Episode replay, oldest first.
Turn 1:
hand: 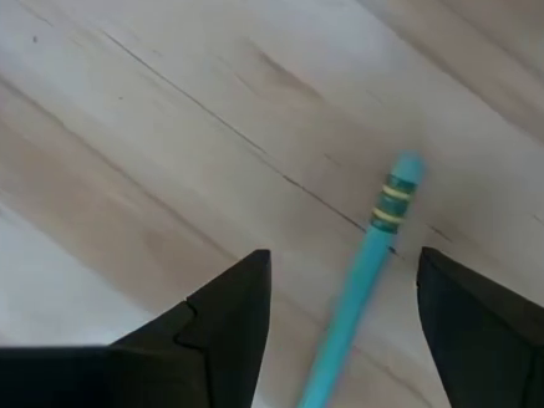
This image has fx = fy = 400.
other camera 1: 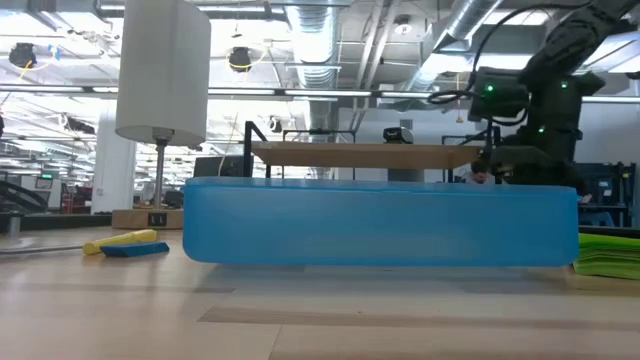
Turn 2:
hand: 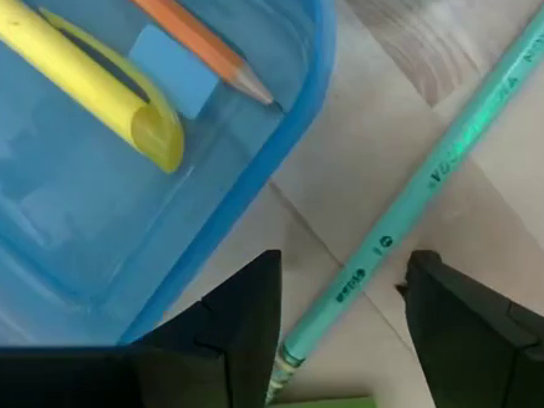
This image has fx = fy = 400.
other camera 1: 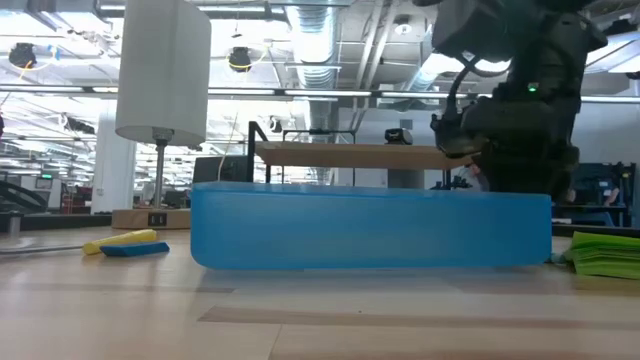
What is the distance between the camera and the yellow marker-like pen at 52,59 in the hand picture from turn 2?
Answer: Around 10.1 cm
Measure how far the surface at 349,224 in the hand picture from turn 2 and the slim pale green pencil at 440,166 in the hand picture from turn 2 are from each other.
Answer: Around 2.6 cm
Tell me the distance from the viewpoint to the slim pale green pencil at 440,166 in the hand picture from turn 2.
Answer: Around 9.4 cm
